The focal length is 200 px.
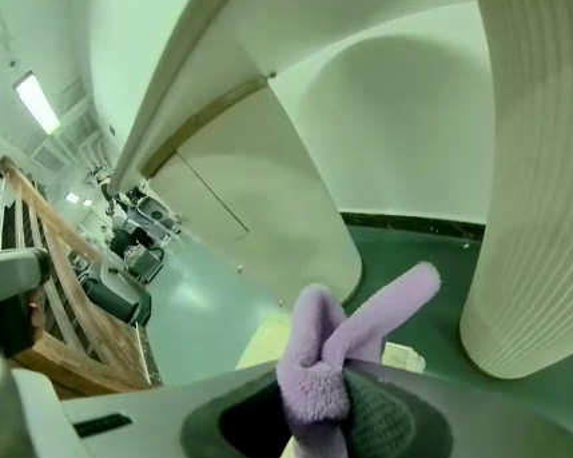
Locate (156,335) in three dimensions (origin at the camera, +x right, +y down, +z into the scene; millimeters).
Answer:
(-1085, 813, 1381)

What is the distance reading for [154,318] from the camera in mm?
1615

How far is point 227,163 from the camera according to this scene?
395 millimetres

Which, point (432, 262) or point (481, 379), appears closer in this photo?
point (481, 379)

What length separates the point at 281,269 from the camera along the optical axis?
0.561 m

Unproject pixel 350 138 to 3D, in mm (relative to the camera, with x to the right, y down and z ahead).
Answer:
(216, -328, 675)

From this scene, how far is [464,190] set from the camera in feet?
1.660

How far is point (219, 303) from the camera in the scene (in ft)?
4.053

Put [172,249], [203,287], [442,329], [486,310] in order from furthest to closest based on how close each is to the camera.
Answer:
[172,249]
[203,287]
[442,329]
[486,310]

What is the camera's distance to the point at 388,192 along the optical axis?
733mm

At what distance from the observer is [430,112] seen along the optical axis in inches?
17.31

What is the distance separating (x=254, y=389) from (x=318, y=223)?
0.502 metres

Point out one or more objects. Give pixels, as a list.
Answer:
- cloth [323,390]

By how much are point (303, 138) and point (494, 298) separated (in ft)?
2.656

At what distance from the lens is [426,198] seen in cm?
62.9

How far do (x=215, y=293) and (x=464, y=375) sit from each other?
1419 mm

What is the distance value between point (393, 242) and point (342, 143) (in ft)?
1.518

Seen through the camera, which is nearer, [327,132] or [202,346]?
[327,132]
